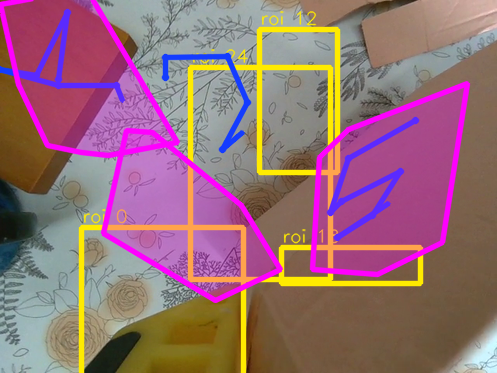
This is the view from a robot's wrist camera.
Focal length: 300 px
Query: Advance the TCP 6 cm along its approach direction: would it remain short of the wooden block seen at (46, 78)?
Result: Yes
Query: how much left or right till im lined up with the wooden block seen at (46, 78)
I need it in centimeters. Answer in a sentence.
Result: Relative to the jaws, the side-to-side position of the wooden block seen at (46, 78) is 13.2 cm to the left.
